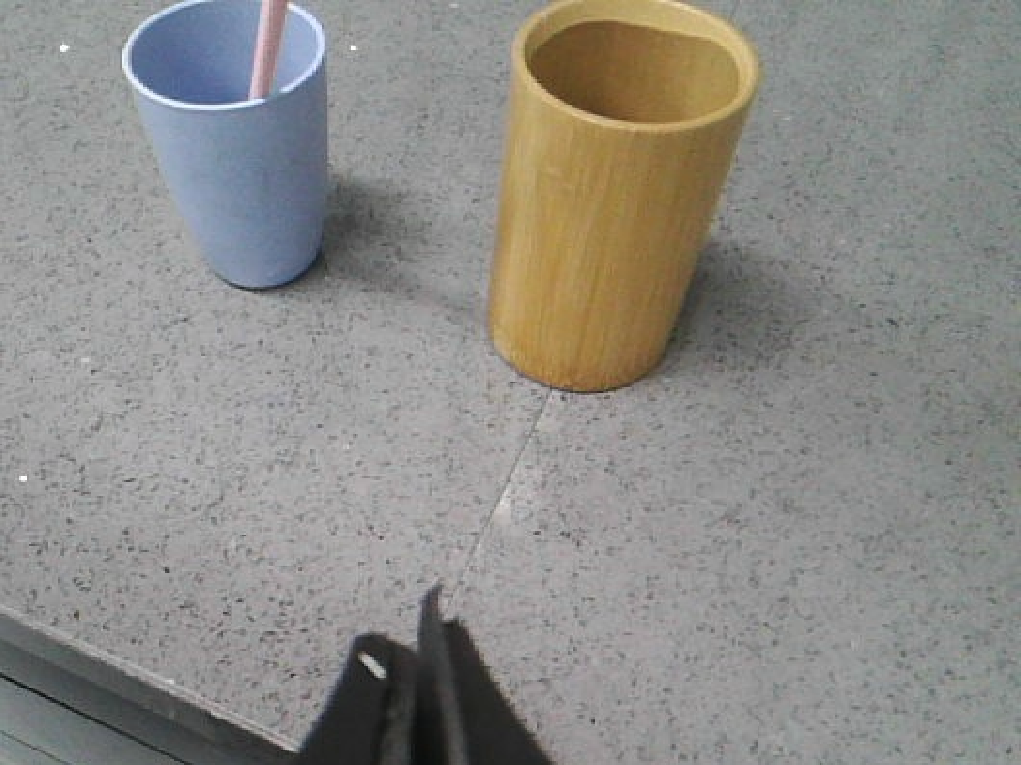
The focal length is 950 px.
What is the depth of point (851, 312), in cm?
42.8
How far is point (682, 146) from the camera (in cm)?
30.3
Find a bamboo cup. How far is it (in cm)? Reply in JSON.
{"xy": [630, 91], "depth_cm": 36.6}
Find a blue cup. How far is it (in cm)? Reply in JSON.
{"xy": [243, 163], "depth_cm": 36.9}
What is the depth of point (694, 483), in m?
0.38
